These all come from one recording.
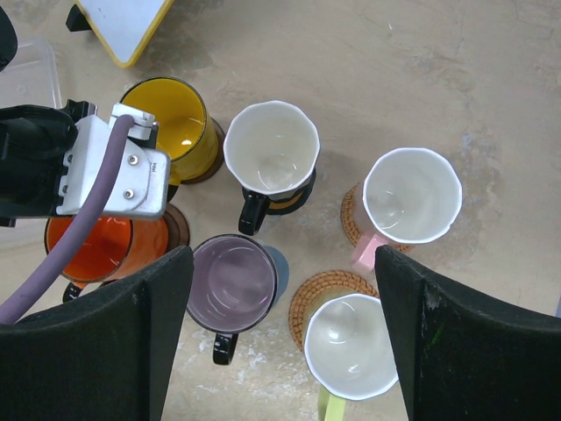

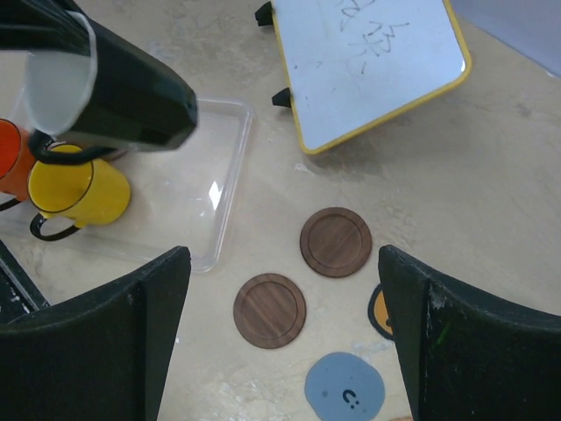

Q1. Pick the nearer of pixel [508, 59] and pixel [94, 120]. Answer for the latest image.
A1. The closer one is pixel [94, 120].

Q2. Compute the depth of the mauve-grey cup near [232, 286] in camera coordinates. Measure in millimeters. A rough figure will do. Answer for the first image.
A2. I'd say 390mm.

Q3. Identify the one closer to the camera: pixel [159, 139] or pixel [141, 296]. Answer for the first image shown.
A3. Pixel [141, 296] is the nearer one.

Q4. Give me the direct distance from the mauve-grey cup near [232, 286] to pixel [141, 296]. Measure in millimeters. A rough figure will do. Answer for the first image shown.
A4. I get 299mm.

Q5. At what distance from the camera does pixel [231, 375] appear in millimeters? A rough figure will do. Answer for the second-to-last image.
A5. Pixel [231, 375] sits about 387mm away.

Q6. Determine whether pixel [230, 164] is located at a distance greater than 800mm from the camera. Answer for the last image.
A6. No

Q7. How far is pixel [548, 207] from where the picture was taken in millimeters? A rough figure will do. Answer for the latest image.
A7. About 426mm.

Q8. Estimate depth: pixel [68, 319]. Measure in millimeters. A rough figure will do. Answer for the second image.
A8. Approximately 72mm.

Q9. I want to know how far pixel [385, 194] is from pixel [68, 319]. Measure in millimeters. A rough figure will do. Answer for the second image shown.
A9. It's about 421mm.

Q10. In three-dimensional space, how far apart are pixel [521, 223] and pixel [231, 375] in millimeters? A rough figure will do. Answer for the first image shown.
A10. Roughly 382mm in a straight line.

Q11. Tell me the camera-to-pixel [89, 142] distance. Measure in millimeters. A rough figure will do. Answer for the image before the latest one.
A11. Depth: 192mm.

